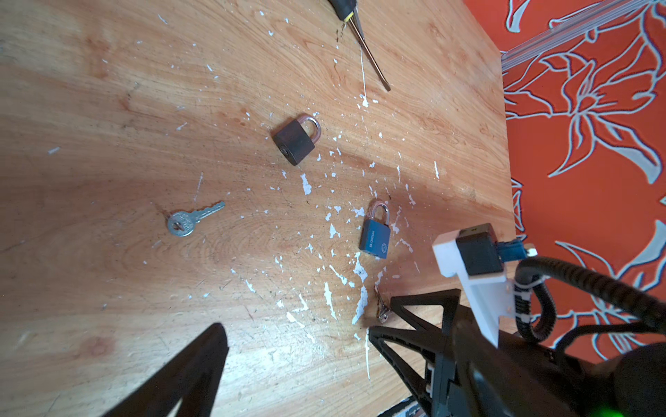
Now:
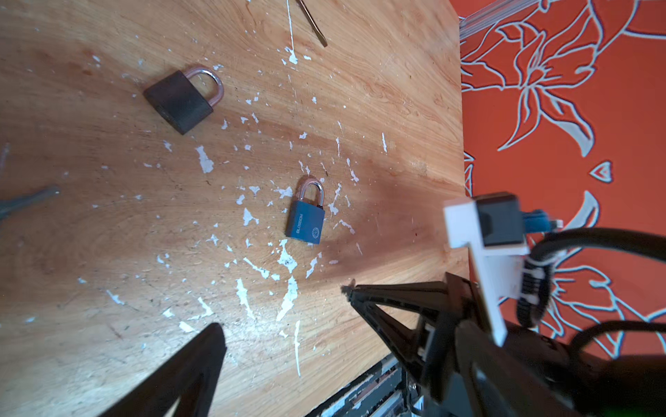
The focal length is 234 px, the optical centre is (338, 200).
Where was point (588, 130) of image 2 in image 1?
[654, 156]
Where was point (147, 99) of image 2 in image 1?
[274, 140]
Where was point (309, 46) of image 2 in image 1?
[377, 92]
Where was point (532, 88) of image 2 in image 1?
[583, 114]
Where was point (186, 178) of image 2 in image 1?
[293, 198]
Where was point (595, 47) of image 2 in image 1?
[654, 73]
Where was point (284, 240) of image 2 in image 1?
[358, 253]
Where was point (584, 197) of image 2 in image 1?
[655, 226]
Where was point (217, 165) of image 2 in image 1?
[313, 189]
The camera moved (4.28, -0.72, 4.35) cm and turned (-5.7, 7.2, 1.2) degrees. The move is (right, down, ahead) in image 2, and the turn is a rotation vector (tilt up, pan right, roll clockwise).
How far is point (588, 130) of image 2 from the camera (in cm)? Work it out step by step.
Match in image 1: (654, 156)
Lens distortion: small
With the camera's turn undone = (654, 156) rotated by (5.7, -7.2, -1.2) degrees = (587, 134)
Parallax in y = 134 - 130 = 4 px, too small to triangulate
Depth by eye: about 52.3 cm
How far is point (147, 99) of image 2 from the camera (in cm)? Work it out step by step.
Match in image 1: (274, 140)
Lens distortion: small
With the camera's turn undone = (274, 140) rotated by (5.7, -7.2, -1.2) degrees = (237, 113)
Parallax in x = 237 - 147 = 90 px
Pixels from centre = 237 - 338 = -101 px
Depth = (focal length * move right - pixels from centre * move ahead) / parallax = (234 * 4.28 - (-101) * 4.35) / 90 = (1001.52 - (-439.35)) / 90 = 1440.87 / 90 = 16.0 cm
